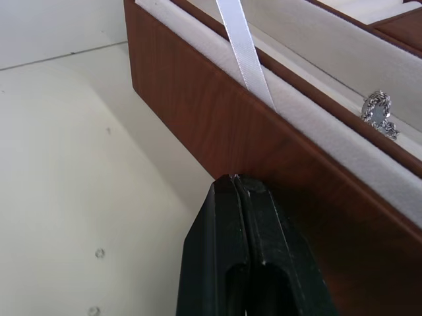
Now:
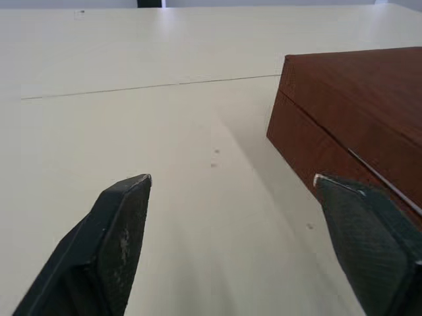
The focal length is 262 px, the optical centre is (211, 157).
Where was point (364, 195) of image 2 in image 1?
on the gripper
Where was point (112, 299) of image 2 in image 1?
on the gripper
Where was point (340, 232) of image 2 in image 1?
on the gripper
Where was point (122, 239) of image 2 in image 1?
on the gripper
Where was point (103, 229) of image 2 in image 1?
on the gripper
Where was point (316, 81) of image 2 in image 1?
out of view
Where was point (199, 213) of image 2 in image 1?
out of view
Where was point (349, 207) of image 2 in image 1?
on the gripper
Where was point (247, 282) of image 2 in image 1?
out of view
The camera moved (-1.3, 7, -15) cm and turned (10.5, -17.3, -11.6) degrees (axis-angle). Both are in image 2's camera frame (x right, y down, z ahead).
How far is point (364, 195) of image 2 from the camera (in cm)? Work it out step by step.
Match in image 1: it moves with the camera, so can't triangulate
Depth ≈ 7.2 cm
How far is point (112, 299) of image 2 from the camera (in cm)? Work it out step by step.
Match in image 1: it moves with the camera, so can't triangulate
Depth ≈ 6.3 cm
